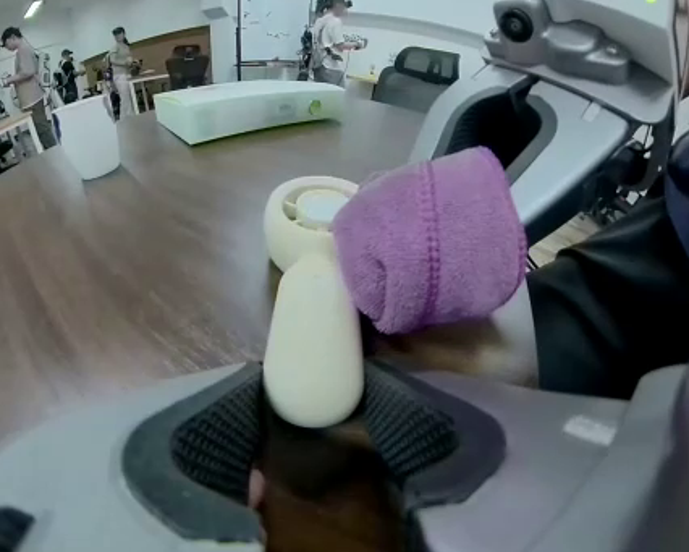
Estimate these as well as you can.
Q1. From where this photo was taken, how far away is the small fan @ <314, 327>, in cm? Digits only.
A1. 9.7

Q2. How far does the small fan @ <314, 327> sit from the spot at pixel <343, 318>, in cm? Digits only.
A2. 1.3

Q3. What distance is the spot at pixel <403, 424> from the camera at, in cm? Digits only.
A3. 7.5

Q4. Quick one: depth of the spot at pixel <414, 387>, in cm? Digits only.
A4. 7.7

